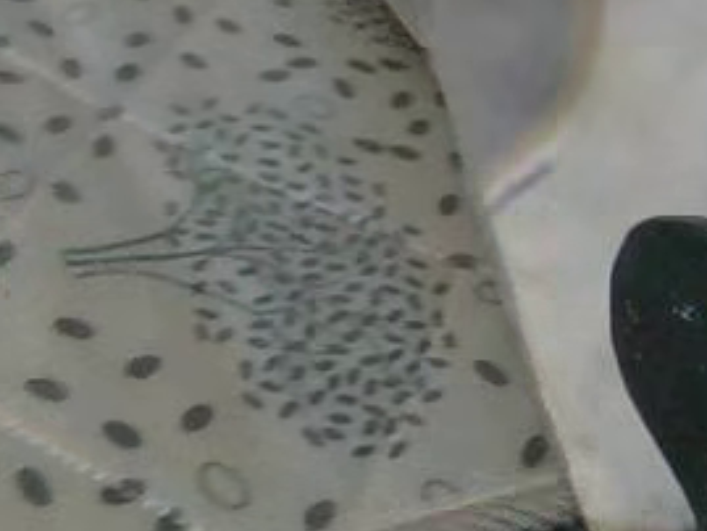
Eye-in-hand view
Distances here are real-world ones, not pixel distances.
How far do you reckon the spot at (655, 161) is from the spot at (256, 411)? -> around 9.7 centimeters
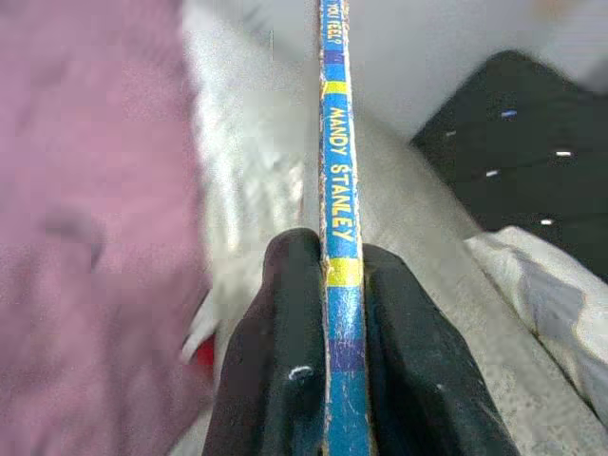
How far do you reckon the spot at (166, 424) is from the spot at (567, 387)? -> around 78.9 centimeters
